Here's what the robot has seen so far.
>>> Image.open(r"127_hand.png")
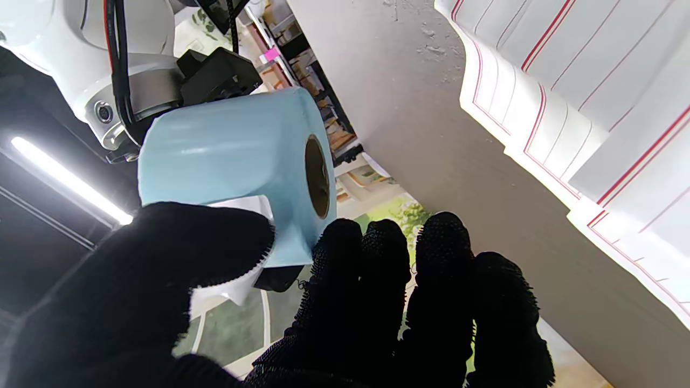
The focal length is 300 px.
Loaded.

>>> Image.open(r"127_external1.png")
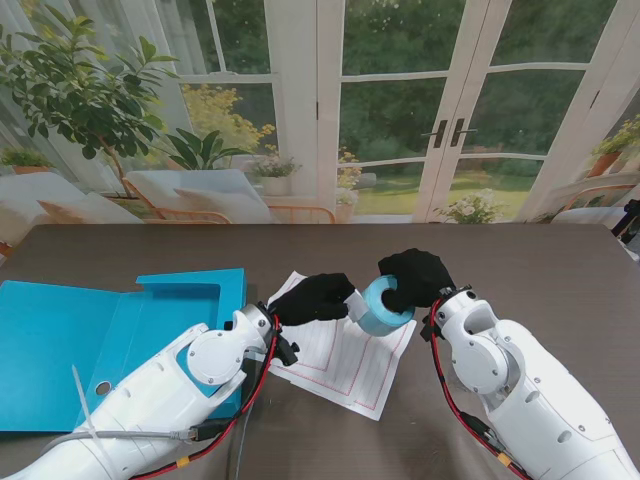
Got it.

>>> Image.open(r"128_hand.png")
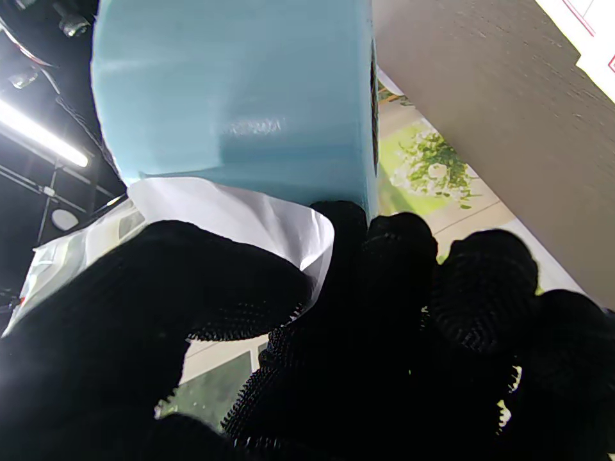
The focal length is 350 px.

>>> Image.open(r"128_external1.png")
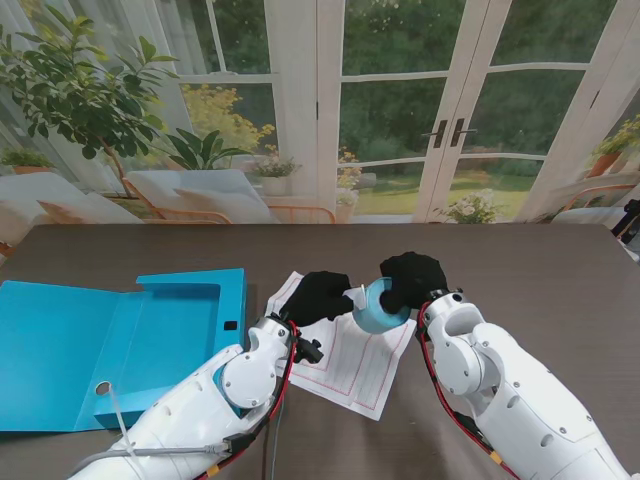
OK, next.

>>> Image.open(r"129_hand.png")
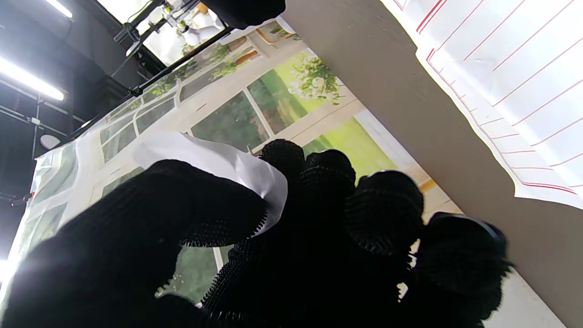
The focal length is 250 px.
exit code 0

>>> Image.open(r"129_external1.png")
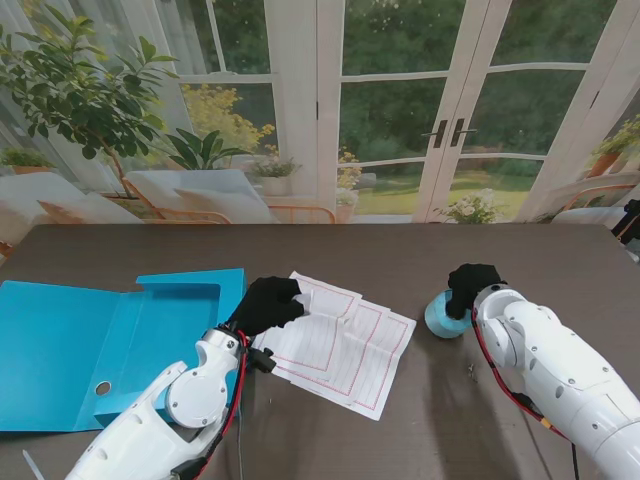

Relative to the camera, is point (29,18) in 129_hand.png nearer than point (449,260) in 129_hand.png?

No

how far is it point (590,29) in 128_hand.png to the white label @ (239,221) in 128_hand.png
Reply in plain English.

roughly 20.9 cm

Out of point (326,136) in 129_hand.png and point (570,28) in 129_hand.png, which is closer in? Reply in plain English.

Point (570,28) in 129_hand.png, it seems.

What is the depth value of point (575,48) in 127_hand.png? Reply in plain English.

Roughly 14.0 cm.

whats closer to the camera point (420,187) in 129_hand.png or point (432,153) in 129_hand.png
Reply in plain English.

I'd say point (432,153) in 129_hand.png.

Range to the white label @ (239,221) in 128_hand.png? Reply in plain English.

Close to 10.6 cm.

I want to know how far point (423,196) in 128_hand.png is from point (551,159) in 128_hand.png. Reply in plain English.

Estimated: 26.4 cm.

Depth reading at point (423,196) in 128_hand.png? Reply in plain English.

Somewhere near 55.2 cm.

